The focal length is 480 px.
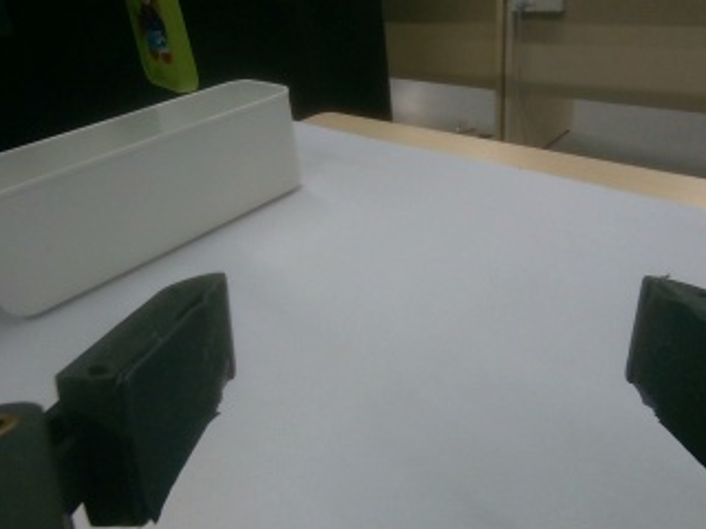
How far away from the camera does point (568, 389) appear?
0.776ft

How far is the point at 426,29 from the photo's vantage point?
6.002 feet

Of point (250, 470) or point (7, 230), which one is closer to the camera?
point (250, 470)

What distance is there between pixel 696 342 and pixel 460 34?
6.273 ft

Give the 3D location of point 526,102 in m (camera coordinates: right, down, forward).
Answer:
(0.680, -0.635, 1.830)

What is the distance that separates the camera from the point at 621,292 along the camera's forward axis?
287mm

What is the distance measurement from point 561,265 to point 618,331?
69 millimetres

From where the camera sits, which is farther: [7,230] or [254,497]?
[7,230]

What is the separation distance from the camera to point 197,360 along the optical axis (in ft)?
0.258

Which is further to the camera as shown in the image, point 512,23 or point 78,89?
point 512,23

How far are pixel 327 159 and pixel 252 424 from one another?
0.345m

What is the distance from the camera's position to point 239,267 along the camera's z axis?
37.8 centimetres

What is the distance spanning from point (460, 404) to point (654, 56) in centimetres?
154.3

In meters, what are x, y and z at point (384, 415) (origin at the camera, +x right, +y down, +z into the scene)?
(0.017, 0.077, 0.243)

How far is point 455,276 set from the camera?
327 mm

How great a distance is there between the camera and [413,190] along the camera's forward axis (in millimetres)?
442

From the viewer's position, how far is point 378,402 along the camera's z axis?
251 millimetres
